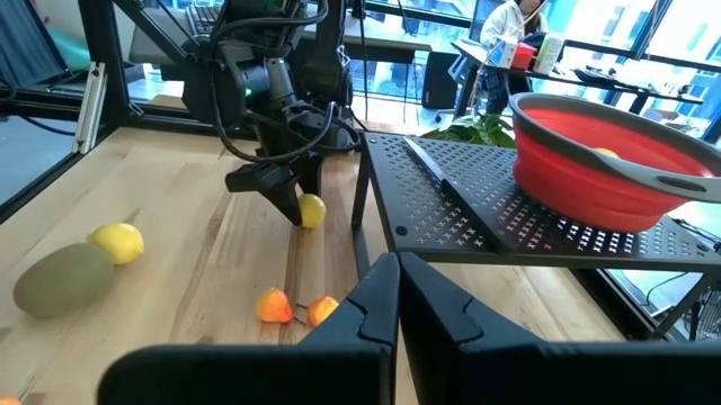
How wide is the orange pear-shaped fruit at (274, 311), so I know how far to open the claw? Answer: roughly 0.031 m
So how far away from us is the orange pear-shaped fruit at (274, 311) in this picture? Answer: roughly 0.347 m
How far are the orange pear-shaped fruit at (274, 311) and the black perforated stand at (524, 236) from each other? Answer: roughly 0.236 m
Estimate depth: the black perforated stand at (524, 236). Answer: roughly 0.306 m
